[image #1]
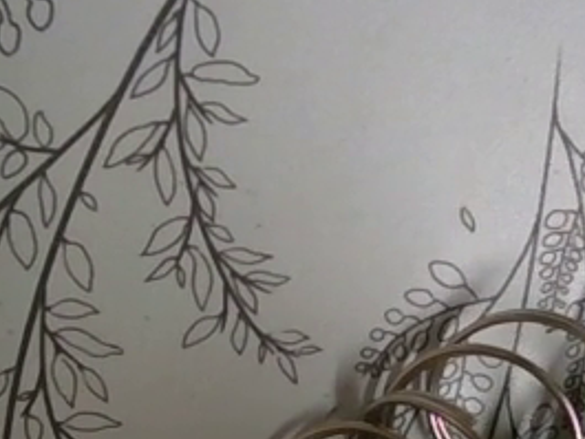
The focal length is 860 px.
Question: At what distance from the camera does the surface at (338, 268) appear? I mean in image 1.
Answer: 9.8 cm

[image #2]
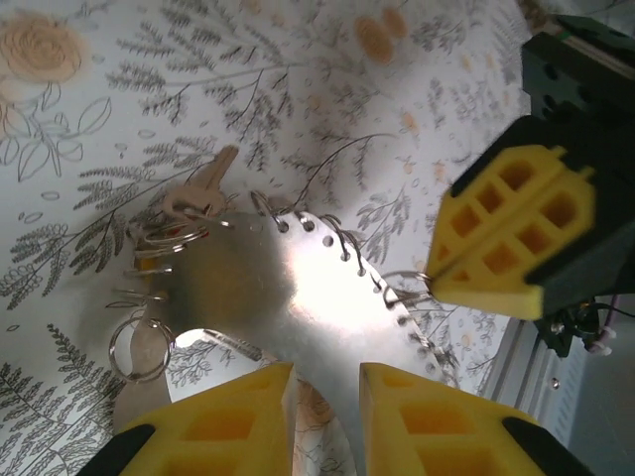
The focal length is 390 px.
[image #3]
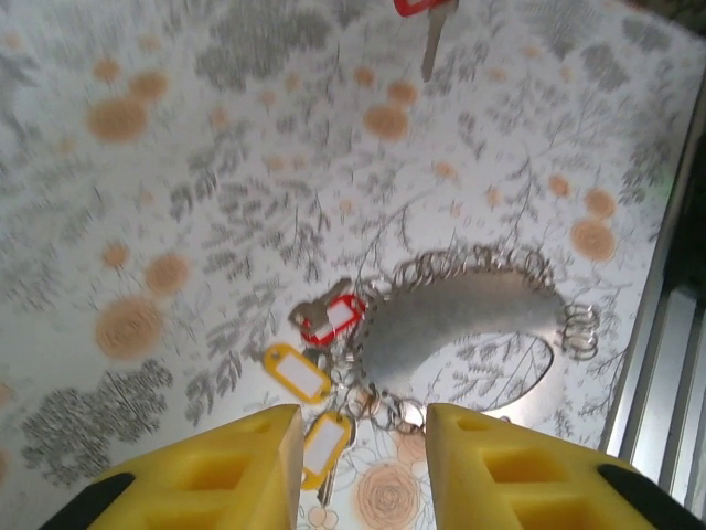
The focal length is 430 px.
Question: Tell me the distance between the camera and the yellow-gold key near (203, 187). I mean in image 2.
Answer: 18.3 cm

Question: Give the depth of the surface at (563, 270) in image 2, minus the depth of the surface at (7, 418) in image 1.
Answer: 2.0 cm

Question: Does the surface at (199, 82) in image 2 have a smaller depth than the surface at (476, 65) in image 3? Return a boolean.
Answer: true

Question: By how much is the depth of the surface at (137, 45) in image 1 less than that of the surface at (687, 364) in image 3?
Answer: 23.2 cm

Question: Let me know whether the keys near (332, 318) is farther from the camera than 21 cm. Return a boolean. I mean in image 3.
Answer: true

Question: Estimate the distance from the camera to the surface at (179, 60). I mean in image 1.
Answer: 9.4 cm

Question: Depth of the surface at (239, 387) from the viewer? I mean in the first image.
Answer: 9.8 cm

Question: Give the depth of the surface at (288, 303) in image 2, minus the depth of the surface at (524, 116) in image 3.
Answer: -25.9 cm

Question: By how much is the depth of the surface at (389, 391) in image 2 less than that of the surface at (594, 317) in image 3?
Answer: 25.5 cm

